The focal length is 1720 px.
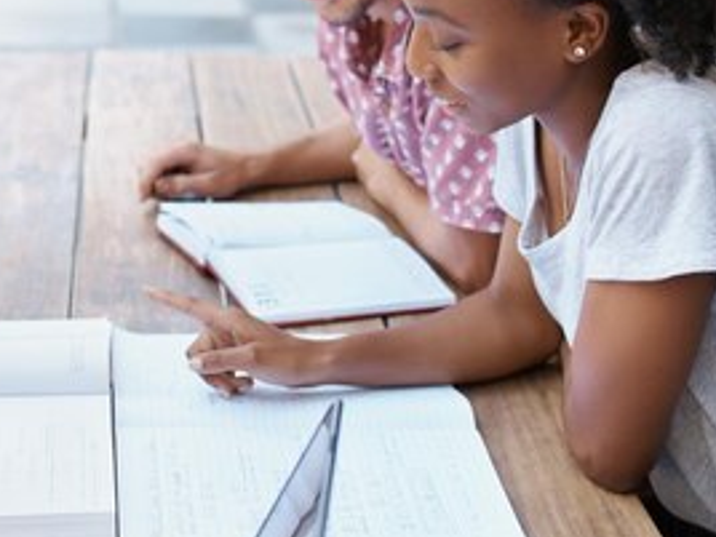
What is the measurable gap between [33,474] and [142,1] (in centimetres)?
444

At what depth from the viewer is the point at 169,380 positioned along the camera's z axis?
1440 mm

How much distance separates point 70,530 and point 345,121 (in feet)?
3.62

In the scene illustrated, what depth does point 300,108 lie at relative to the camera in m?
2.41

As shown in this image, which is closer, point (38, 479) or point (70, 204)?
point (38, 479)

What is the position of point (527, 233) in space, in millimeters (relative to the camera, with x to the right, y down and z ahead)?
(151, -31, 1554)

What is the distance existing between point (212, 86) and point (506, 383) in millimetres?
1132

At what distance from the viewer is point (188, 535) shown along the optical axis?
1.18 m

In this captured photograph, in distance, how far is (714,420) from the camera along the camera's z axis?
1.41 metres

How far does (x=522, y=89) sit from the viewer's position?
1.39m

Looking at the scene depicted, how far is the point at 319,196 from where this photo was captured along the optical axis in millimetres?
2056

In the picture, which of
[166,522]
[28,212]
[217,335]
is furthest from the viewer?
[28,212]

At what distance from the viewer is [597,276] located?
1.33 meters

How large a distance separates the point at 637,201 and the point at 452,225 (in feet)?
1.51

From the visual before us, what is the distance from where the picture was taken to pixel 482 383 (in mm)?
1494

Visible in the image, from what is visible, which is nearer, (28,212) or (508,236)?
(508,236)

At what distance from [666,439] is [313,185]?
31.3 inches

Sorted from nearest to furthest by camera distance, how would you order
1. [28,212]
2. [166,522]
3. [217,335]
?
[166,522], [217,335], [28,212]

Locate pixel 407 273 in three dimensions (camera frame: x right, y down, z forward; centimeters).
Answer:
(5, 1, 173)

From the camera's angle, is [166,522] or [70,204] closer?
[166,522]

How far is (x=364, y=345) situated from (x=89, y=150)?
2.80ft

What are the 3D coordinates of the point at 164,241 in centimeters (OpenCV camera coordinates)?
(-21, -3, 186)

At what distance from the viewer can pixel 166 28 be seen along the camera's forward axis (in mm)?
5171
